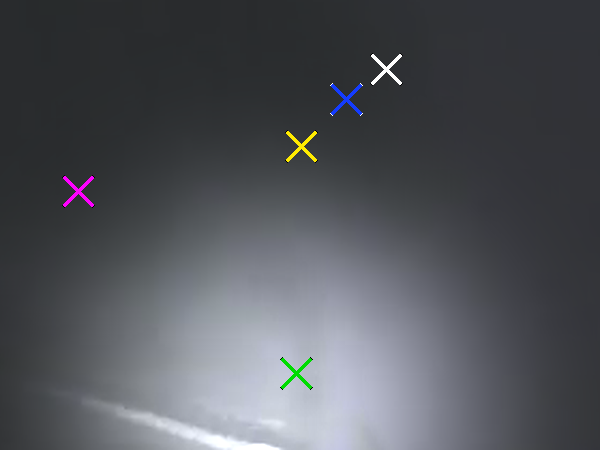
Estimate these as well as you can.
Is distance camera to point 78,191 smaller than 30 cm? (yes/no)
Yes.

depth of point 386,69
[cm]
Point 386,69 sits about 16.0 cm away.

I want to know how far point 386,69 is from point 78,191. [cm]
I'd say 5.3 cm.

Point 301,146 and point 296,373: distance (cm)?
Roughly 3.8 cm in a straight line.

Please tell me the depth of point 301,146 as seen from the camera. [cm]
Approximately 15.7 cm.

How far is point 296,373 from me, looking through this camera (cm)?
I'd say 16.2 cm.

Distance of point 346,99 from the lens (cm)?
I'd estimate 15.9 cm.

